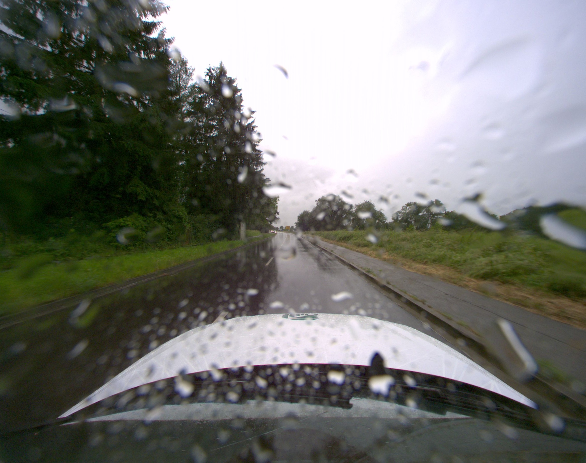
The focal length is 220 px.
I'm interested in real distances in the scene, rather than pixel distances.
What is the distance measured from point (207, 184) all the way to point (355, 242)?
17.7 meters

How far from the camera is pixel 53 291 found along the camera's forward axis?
4639 mm

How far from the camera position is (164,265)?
8.72 meters

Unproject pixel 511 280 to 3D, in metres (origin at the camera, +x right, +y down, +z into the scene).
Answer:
(5.07, 1.18, 5.18)

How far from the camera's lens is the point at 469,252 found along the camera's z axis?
24.4ft

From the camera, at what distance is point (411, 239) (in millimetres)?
13219

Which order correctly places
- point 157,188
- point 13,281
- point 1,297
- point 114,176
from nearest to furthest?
point 1,297 → point 13,281 → point 114,176 → point 157,188

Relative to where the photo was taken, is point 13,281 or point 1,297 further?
point 13,281

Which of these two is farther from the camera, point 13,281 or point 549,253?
point 549,253

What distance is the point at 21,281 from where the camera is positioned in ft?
15.1

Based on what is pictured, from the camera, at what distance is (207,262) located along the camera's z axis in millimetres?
12870

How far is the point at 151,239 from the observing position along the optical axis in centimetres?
1487

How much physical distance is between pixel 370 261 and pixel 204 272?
58.8 ft

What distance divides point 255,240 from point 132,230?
61.3 feet

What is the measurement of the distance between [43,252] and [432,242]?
16853 mm

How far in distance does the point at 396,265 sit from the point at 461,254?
2248 millimetres

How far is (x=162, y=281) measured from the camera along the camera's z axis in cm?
867

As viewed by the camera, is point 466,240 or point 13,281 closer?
point 13,281

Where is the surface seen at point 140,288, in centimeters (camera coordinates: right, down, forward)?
(-542, 200, 761)

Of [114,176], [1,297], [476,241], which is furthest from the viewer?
[114,176]

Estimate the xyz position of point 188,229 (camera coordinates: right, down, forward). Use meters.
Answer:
(-9.82, -0.04, 19.76)

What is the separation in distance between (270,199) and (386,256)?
32.6 meters

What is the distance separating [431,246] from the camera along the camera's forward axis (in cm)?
1059
